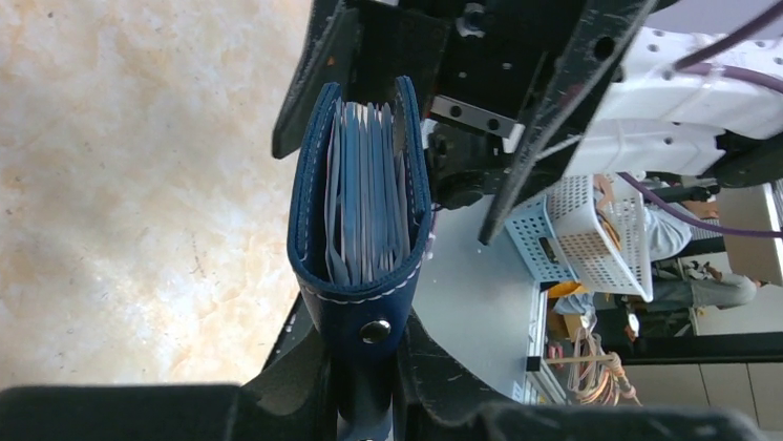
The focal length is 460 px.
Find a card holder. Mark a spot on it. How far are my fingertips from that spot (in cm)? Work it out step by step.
Where the fingertips would meet: pixel (369, 311), depth: about 14.9 cm
Card holder: pixel (357, 278), depth: about 8.8 cm
Forward = object depth - fingertip depth = 8.8 - 14.9 = -6.1 cm
Right of the fingertips: about -0.2 cm
Down from the fingertips: about -1.4 cm
Distance = sqrt(forward^2 + right^2 + down^2) = sqrt((-6.1)^2 + (-0.2)^2 + (-1.4)^2) = 6.3 cm
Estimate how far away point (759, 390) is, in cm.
364.1
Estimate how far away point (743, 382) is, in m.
3.687
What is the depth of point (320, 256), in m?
0.092
